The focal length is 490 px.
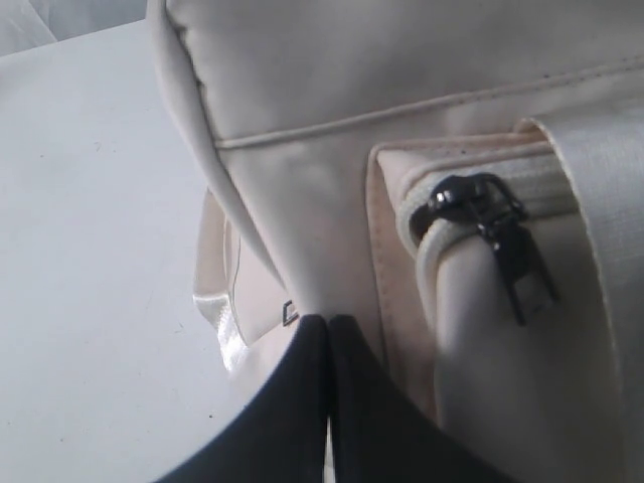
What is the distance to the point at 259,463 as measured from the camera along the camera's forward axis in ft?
0.21

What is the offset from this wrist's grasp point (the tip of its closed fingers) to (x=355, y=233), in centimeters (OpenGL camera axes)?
(0.7, 2.8, -0.5)

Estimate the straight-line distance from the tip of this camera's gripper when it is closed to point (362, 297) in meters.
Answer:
0.02

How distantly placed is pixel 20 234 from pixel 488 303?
0.40m

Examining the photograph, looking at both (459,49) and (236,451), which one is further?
(459,49)

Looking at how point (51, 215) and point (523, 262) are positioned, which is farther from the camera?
point (51, 215)

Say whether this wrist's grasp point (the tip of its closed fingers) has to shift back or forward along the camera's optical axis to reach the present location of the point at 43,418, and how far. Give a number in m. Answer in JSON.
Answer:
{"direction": "forward", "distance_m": 0.150}

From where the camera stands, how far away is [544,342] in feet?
0.35

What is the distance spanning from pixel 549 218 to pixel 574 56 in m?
0.05

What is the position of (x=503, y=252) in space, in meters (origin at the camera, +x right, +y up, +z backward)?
(0.037, -0.007, -0.100)

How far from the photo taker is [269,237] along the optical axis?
0.404 feet

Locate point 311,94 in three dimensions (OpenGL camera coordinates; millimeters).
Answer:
(-2, 30, -117)

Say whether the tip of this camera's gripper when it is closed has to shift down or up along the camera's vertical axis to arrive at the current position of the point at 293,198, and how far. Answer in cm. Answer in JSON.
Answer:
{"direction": "up", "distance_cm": 3.7}

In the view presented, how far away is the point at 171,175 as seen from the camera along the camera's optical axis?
402 millimetres

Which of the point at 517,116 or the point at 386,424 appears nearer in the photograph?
the point at 386,424

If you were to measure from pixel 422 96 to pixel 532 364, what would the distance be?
2.58 inches

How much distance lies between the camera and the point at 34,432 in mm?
265

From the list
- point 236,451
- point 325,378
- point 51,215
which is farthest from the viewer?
point 51,215

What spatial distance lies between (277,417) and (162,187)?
343 millimetres

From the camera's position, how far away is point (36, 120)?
52.7 cm

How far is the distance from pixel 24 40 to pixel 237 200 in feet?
2.56

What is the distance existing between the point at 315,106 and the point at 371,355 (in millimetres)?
59

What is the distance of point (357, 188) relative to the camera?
0.12 metres

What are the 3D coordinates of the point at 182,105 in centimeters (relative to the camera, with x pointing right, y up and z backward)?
(-3.2, 2.7, -11.6)

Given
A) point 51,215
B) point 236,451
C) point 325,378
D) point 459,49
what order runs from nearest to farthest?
point 236,451
point 325,378
point 459,49
point 51,215

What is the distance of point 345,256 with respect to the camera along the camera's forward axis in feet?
0.41

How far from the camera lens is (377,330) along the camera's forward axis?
12.6 centimetres
